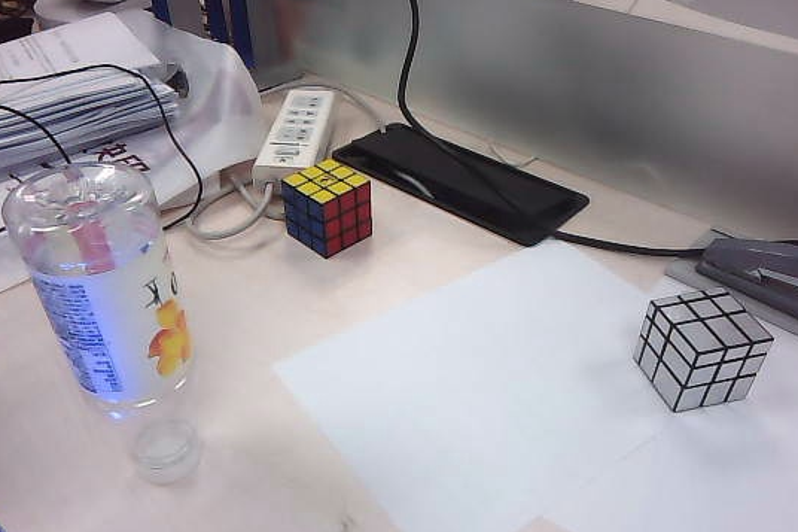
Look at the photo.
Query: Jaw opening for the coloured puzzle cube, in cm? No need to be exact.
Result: 9 centimeters.
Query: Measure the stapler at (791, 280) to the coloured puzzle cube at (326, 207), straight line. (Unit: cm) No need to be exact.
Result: 38 centimeters.
